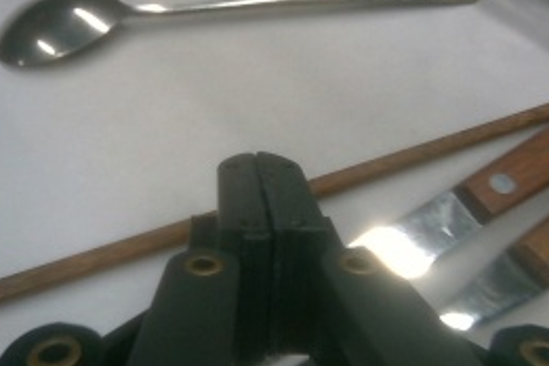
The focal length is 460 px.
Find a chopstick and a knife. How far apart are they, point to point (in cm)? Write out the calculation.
Chopstick: pixel (85, 263), depth ≈ 12.9 cm
Knife: pixel (409, 242), depth ≈ 12.7 cm
Difference across the image ≈ 9.1 cm
Depth difference = 12.9 − 12.7 = 0.2 cm
Distance = √(difference across the image² + depth difference²) = √(9.1² + 0.2²) = 9.1 cm
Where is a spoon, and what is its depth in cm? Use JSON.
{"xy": [68, 22], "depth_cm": 17.4}
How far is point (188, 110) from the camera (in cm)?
15.4
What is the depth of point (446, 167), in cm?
13.9
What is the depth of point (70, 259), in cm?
13.1
